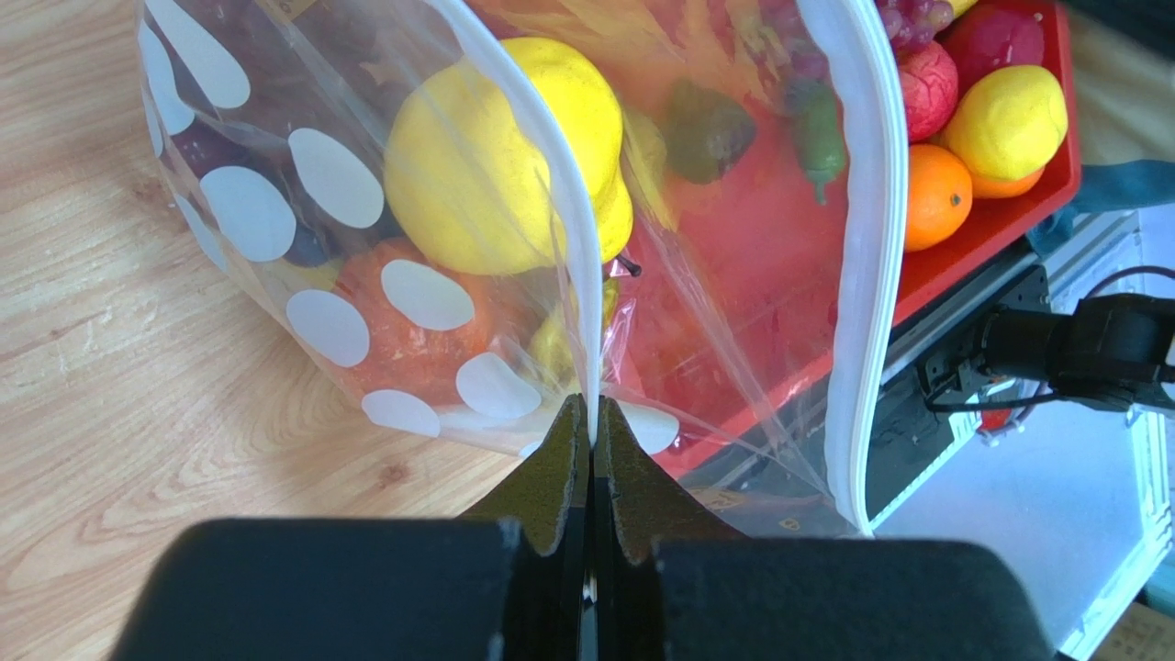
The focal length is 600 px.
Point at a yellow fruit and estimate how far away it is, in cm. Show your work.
Position in the image: (1005, 129)
Opposite edges: (973, 87), (1051, 158)
Size in the image = sqrt((1051 - 973)**2 + (158 - 87)**2) = 105 px
True size ~ 6.8 cm
Distance = focal length * true size / size in the image = 600 * 6.8 / 105 = 38.9 cm
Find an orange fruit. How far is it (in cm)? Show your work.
Position in the image: (940, 177)
Opposite edges: (937, 242), (942, 148)
Size in the image = sqrt((942 - 937)**2 + (242 - 148)**2) = 94 px
True size ~ 6.4 cm
Distance = focal length * true size / size in the image = 600 * 6.4 / 94 = 40.9 cm
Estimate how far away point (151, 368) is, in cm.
26.6
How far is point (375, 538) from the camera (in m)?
0.033
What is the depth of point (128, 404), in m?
0.264
